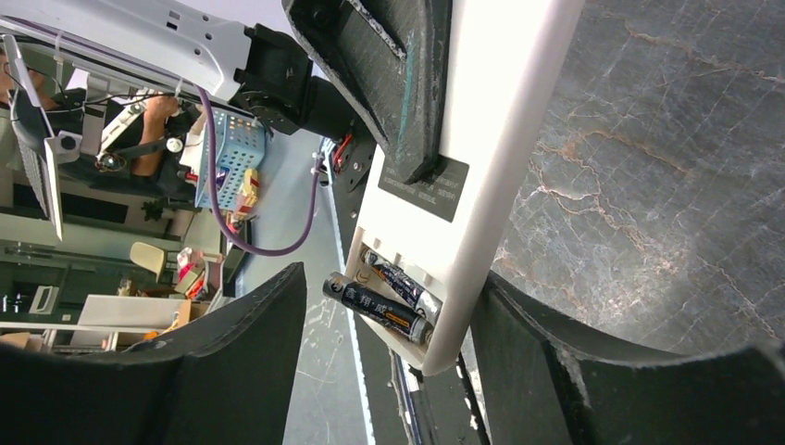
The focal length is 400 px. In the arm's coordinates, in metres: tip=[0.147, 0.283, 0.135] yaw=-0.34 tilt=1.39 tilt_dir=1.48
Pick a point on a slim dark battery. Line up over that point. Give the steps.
Slim dark battery: at (361, 298)
Where the gripper would land: (386, 268)
Gap right in the picture ~ -0.001 m
Gap up in the picture ~ -0.012 m
Picture right, in the arm's axes = (cos(yaw), sin(yaw)) = (cos(-0.34), sin(-0.34)) = (0.943, -0.333)
Picture up, in the arm's axes = (-sin(yaw), cos(yaw)) = (0.333, 0.943)
Move = gap right * picture right + gap up * picture up = -0.001 * (0.943, -0.333) + (-0.012) * (0.333, 0.943) = (-0.005, -0.011) m
Target = tip + move = (0.147, 0.283) + (-0.005, -0.011) = (0.142, 0.272) m
Length of the move = sqrt((-0.005)**2 + (-0.011)**2) = 0.012 m
Lined up before the move (within 0.02 m)? 0.012 < 0.02, so yes
